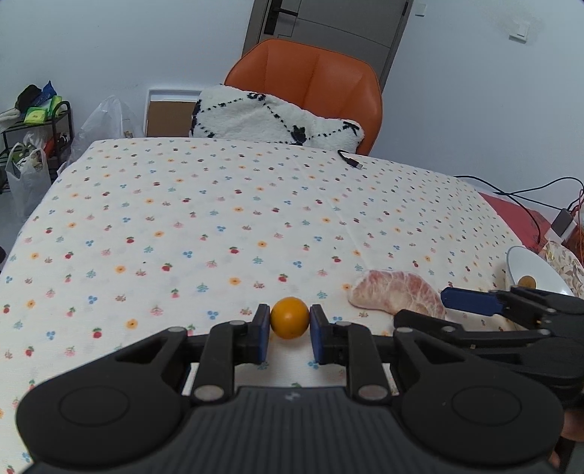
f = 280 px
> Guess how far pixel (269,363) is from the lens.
16.0 centimeters
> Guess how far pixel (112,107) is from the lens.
104.4 centimeters
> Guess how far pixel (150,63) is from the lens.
113.7 centimeters
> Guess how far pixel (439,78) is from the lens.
108.3 centimeters
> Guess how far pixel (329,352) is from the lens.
10.2 centimeters
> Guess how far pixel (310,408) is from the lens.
5.4 centimeters
